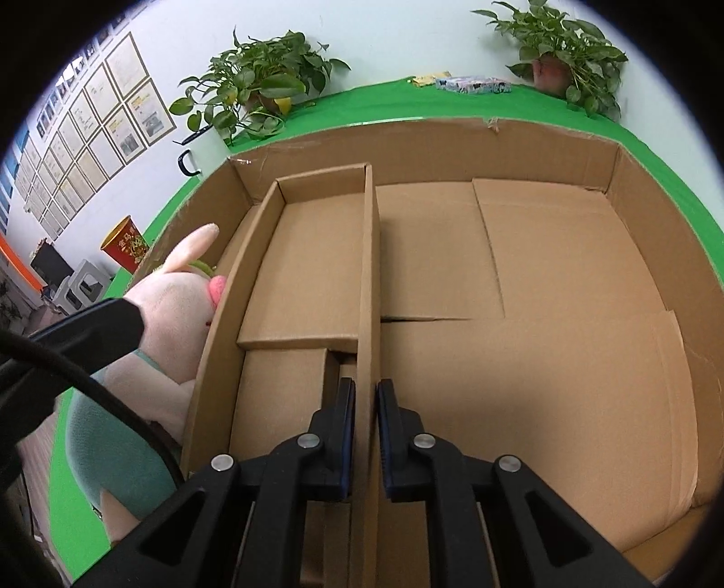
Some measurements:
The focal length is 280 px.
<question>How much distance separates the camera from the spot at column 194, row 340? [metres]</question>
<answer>The depth is 0.122 metres.</answer>
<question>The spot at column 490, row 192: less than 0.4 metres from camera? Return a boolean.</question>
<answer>True</answer>
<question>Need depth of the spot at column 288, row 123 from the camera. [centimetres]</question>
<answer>Approximately 59.6 centimetres.</answer>
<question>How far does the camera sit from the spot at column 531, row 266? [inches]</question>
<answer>7.2 inches.</answer>
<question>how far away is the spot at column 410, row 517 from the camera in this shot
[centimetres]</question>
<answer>About 11.1 centimetres from the camera.</answer>
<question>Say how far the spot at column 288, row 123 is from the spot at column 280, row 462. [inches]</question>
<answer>30.7 inches or so.</answer>
